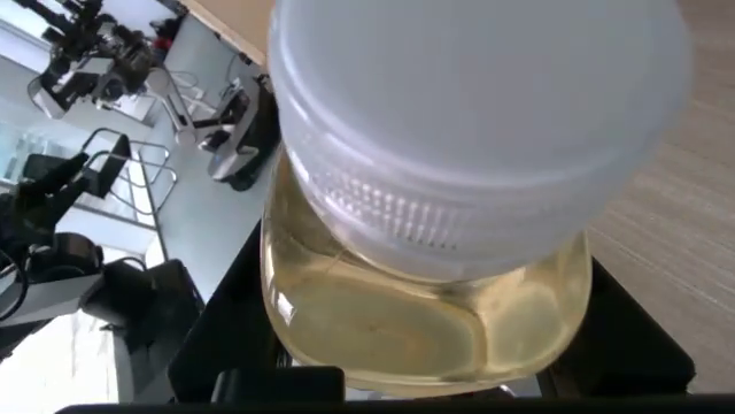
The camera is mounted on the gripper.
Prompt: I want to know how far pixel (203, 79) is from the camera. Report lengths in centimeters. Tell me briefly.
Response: Looking through the camera, pixel (203, 79) is about 308 centimetres away.

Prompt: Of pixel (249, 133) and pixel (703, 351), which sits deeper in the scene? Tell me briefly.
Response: Ranking pixel (249, 133) and pixel (703, 351) by depth, the farther comes out as pixel (249, 133).

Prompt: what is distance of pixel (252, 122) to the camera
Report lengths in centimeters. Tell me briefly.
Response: Pixel (252, 122) sits 204 centimetres from the camera.

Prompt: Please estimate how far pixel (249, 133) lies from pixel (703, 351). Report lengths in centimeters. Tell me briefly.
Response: Going straight from pixel (249, 133) to pixel (703, 351) covers 206 centimetres.

